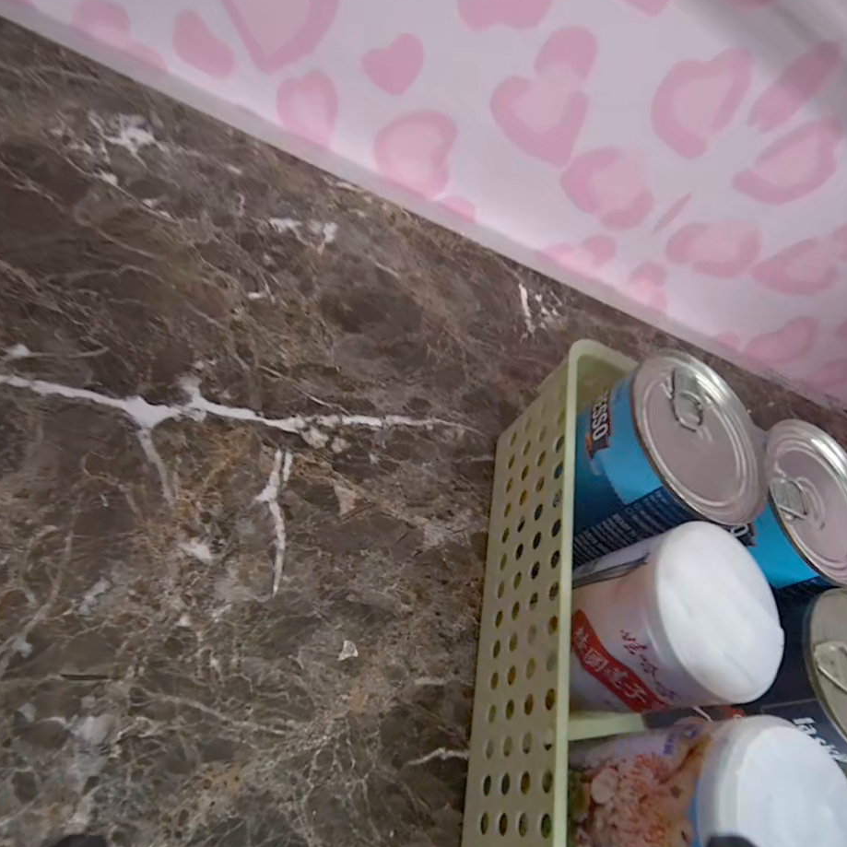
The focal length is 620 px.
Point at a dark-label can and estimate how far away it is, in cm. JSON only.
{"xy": [665, 431], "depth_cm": 28.0}
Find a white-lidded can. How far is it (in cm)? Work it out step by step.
Position in the image: (677, 639)
Endpoints: (570, 626), (775, 607)
Apparent size = sqrt((775 - 570)**2 + (626 - 607)**2) = 206 px
Actual size ~ 8.0 cm
Depth = focal length * actual size / apparent size = 620 * 8.0 / 206 = 24.1 cm
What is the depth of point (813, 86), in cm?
36.5
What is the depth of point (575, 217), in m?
0.443
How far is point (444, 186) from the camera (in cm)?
42.3
